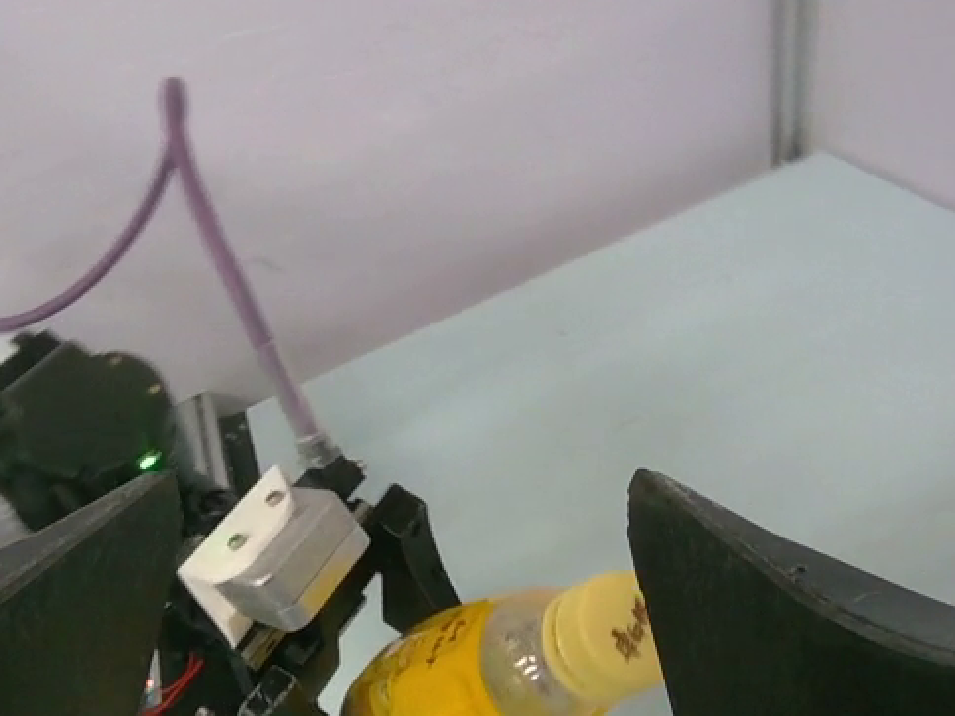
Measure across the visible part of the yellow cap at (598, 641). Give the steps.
Actual span ≈ 2.9 cm
Edge pixels: (580, 584), (618, 700)
Span in the image = sqrt((618 - 580)^2 + (700 - 584)^2) = 122 px
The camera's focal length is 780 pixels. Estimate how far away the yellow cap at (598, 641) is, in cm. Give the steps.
Depth = focal length * actual span / span in the image = 780 * 2.9 / 122 = 18.5 cm
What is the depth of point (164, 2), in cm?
63.9
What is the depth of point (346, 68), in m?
0.712
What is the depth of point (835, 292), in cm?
68.8
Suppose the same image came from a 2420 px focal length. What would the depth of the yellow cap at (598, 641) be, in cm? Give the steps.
Depth = focal length * actual span / span in the image = 2420 * 2.9 / 122 = 57.5 cm
